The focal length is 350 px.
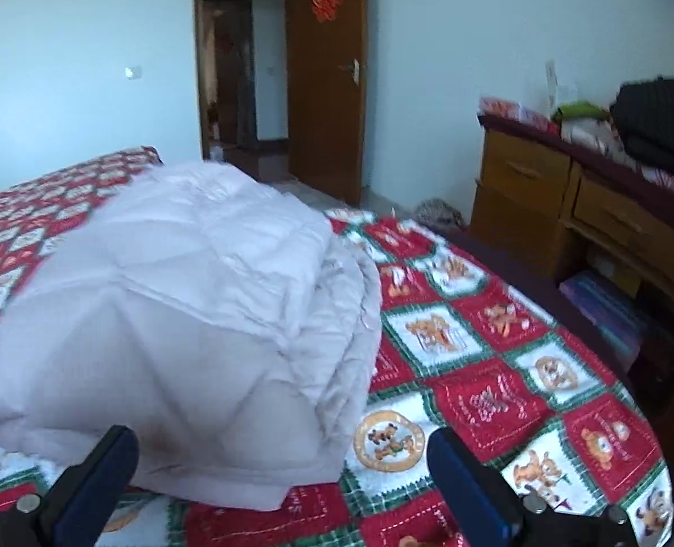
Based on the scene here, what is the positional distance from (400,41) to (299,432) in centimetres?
213.9

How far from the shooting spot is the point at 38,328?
12.4 cm

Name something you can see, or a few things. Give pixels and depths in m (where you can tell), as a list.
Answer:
- open wooden door (324,84): 2.215 m
- black bag (660,117)
- wooden dresser (574,203)

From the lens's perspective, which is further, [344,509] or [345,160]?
[345,160]

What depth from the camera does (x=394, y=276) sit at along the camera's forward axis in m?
0.394

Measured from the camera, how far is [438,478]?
0.094 metres

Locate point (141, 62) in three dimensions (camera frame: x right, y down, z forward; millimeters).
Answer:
(-1204, -1503, 1761)

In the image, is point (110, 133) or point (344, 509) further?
point (110, 133)

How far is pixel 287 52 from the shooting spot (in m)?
2.464

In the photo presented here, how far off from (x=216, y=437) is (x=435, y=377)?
0.191m

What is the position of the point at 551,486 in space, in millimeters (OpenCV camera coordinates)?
(161, 137, 177)

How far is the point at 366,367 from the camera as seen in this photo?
219 mm

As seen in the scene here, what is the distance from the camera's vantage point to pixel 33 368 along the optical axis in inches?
4.48

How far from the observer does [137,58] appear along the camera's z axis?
68.09 inches

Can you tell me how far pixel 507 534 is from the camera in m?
0.056

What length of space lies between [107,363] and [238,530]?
0.113 m

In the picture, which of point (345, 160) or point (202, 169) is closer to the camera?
point (202, 169)

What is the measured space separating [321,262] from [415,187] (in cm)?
184.2
